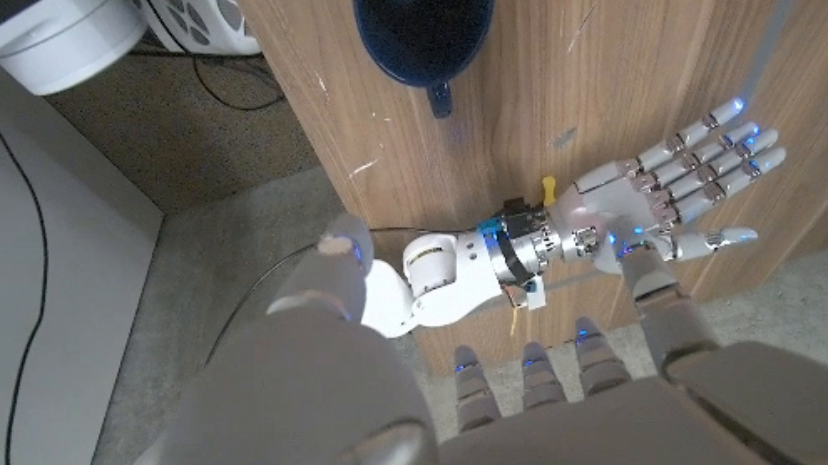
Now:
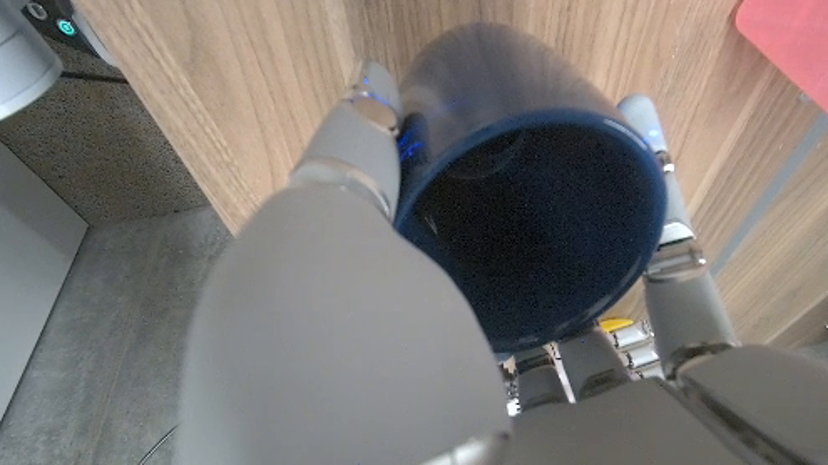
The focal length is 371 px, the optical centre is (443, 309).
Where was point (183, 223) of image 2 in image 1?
[240, 202]
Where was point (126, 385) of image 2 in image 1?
[209, 338]
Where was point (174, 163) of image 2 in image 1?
[229, 146]
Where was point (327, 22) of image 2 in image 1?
out of view
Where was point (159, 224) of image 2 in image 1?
[221, 206]
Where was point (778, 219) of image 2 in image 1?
[793, 51]
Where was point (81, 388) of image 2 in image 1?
[174, 344]
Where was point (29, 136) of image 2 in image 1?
[112, 136]
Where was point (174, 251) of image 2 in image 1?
[236, 226]
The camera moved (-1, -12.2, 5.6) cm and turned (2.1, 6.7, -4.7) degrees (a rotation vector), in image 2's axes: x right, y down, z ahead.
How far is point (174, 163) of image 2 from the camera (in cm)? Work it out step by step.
Match in image 1: (229, 146)
Lens distortion: small, but non-square pixels can throw off triangulation
Depth ≈ 113.8 cm
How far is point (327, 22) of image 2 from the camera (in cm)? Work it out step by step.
Match in image 1: out of view, so can't triangulate
Depth ≈ 18.6 cm
